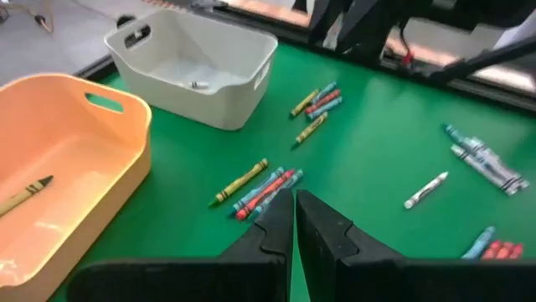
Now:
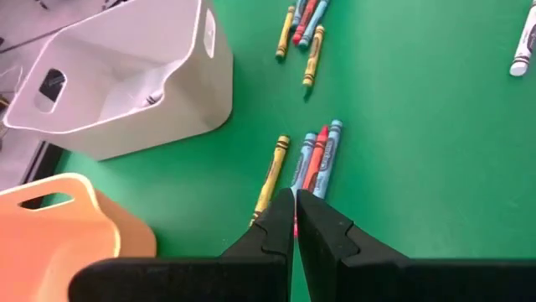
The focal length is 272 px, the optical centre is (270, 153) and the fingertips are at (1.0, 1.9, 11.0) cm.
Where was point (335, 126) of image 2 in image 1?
[299, 173]
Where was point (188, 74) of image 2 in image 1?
[238, 91]
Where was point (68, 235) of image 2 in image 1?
[90, 131]
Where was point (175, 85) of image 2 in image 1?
[227, 91]
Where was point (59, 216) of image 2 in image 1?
[100, 116]
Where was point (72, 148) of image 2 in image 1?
[129, 80]
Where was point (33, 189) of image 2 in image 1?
[101, 90]
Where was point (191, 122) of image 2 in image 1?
[216, 117]
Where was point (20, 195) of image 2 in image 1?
[89, 87]
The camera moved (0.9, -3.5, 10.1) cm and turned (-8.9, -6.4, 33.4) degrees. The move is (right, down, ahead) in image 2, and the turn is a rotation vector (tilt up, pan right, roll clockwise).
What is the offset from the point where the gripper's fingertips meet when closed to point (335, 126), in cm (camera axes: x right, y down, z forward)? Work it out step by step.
In image 1: (299, 173)
Lens distortion: small
Corrected for the turn = (299, 173) rotated by (8.9, 6.4, -33.4) degrees = (323, 104)
Parallax in y = 104 − 126 = -22 px
Pixels from centre = 104 − 153 = -49 px
Depth = (focal length × move down − pixels from centre × move ahead) / parallax = (272 × (-3.5) − (-49) × 10.1) / (-22) = (-952 − (-494.9)) / (-22) = -457.1 / (-22) = 20.8 cm
Right of the camera = (x − centre x) × depth / focal length = (335 − 270) × 20.8 / 272 = 5.0 cm
Down from the camera = (y − centre y) × depth / focal length = (126 − 153) × 20.8 / 272 = -2.1 cm
From the fingertips = (right, down, depth) − fingertips = (5.0, -2.1, 20.8) − (1.0, 1.9, 11.0) = (4.0, -4.0, 9.8) cm
Is that point where the fingertips would close? no
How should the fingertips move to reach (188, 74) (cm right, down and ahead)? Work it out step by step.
In image 1: (238, 91)
Lens distortion: small
Corrected for the turn = (238, 91) rotated by (8.9, 6.4, -33.4) degrees = (224, 69)
Parallax in x = 224 − 188 = 36 px
Pixels from centre = 224 − 270 = -46 px
Depth = (focal length × move right − pixels from centre × move ahead) / parallax = (272 × 0.9 − (-46) × 10.1) / 36 = (244.8 − (-464.6)) / 36 = 709.4 / 36 = 19.7 cm
Right of the camera = (x − centre x) × depth / focal length = (188 − 270) × 19.7 / 272 = -5.9 cm
Down from the camera = (y − centre y) × depth / focal length = (74 − 153) × 19.7 / 272 = -5.7 cm
From the fingertips = (right, down, depth) − fingertips = (-5.9, -5.7, 19.7) − (1.0, 1.9, 11.0) = (-6.9, -7.6, 8.7) cm
Is that point where the fingertips would close? no
